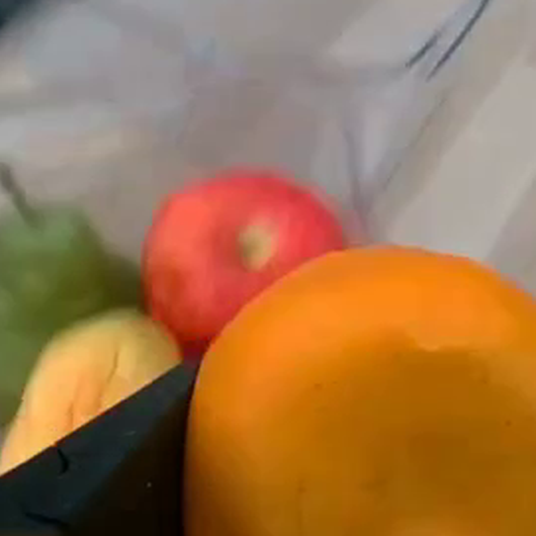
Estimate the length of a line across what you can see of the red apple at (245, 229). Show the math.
True size ≈ 6.5 cm
Edge pixels: (147, 301), (302, 188)
Size in pixels = √((302 − 147)² + (301 − 188)²) = 192 px
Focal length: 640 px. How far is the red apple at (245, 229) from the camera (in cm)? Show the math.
Depth = focal length × true size ÷ size in pixels = 640 × 6.5 ÷ 192 = 21.7 cm
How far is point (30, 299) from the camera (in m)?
0.200
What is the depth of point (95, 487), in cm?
6.5
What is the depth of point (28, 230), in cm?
19.5
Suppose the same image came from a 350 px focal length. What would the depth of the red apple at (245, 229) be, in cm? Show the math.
Depth = focal length × true size ÷ size in pixels = 350 × 6.5 ÷ 192 = 11.8 cm
